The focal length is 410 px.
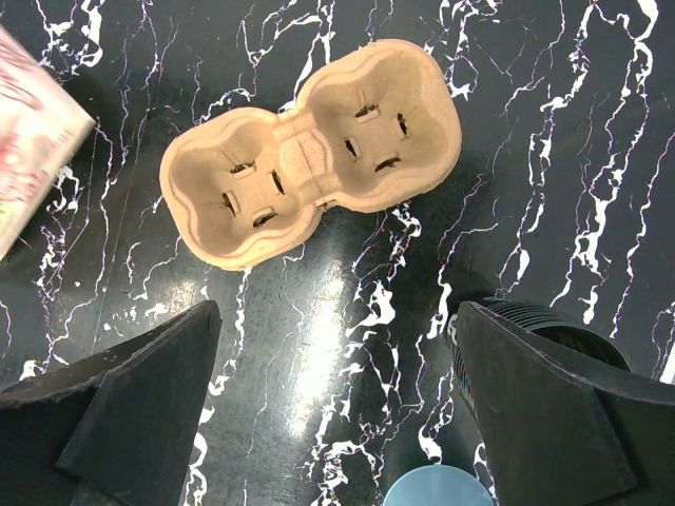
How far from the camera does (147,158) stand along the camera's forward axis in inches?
14.68

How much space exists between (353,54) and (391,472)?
1.184ft

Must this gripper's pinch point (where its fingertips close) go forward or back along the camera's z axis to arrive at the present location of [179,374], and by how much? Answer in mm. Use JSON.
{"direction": "back", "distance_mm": 36}

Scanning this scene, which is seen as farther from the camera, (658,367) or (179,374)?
(658,367)

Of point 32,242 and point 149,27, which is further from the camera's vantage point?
point 32,242

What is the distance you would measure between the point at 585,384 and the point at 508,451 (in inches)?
1.54

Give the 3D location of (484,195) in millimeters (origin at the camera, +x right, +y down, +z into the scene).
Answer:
(125, -54, 360)

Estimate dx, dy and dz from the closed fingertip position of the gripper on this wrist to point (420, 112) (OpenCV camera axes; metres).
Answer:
(0.058, -0.123, 0.145)

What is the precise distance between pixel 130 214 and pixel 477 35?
1.134 feet

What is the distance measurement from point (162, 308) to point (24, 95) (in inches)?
7.76

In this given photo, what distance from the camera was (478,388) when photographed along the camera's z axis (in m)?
0.126

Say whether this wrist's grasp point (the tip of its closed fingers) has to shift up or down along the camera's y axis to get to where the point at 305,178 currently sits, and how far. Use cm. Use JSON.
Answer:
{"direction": "up", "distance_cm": 7.5}

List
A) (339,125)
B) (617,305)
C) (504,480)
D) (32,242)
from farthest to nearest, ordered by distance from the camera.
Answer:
(32,242)
(617,305)
(339,125)
(504,480)

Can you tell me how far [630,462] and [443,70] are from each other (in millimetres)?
351

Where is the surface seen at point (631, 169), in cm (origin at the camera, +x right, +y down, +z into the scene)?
(24.9, -7.6, 35.1)

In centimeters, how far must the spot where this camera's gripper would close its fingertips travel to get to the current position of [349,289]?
22.5

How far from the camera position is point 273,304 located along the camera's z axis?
0.379 m

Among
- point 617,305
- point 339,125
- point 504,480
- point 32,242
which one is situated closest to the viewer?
point 504,480

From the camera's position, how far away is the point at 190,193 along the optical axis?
306mm

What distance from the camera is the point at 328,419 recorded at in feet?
1.266

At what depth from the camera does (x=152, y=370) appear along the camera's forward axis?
0.097 metres

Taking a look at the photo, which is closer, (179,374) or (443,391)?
(179,374)

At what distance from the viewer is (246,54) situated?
36.0cm

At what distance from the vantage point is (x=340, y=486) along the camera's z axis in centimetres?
39.1

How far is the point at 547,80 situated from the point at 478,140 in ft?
0.251

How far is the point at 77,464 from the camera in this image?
0.070 metres

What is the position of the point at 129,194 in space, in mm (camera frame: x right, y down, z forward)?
(-195, -58, 377)
